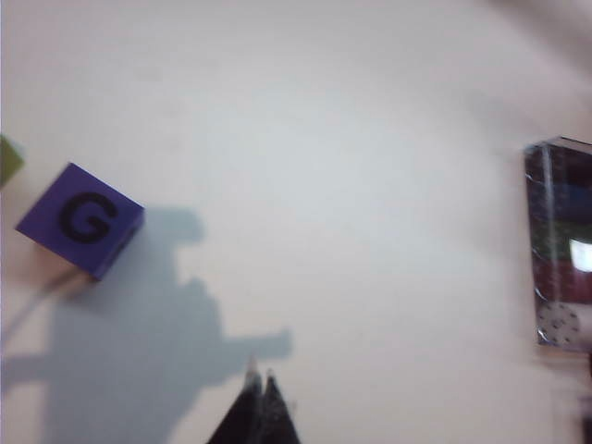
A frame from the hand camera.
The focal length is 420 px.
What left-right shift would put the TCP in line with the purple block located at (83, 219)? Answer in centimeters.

12.4 left

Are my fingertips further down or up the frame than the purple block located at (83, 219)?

down

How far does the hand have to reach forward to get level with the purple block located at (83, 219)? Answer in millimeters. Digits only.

151

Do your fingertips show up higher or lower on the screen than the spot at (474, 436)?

higher

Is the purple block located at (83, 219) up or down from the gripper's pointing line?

down

